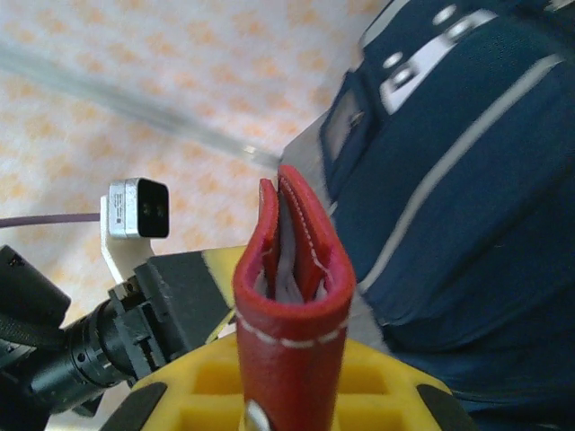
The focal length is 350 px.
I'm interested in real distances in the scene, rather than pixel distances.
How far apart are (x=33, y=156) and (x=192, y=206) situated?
0.332 metres

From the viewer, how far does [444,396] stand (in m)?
0.060

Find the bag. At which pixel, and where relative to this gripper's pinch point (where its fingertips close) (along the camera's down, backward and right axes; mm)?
[467, 197], offset (-45, -136, 115)

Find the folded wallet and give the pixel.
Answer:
(292,287)

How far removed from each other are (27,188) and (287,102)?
55.0 centimetres

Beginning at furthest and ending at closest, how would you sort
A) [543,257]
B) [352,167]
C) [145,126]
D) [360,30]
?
1. [145,126]
2. [360,30]
3. [352,167]
4. [543,257]

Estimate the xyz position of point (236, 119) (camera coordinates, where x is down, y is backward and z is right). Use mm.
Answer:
(-217, -823, -128)

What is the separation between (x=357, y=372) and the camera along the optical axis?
71 mm

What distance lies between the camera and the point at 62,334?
242 mm

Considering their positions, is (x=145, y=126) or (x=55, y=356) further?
(x=145, y=126)

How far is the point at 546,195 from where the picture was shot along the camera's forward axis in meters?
0.190

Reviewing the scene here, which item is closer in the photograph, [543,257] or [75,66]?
[543,257]

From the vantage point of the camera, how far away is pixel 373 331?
41.8cm

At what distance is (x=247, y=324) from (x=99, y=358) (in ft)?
0.782

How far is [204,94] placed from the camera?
0.756 meters

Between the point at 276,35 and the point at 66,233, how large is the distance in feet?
1.838

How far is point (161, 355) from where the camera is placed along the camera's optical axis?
197 millimetres

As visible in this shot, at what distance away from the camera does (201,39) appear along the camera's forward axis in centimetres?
61.6

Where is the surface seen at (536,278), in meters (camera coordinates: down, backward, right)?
(0.038, -0.198, 0.140)
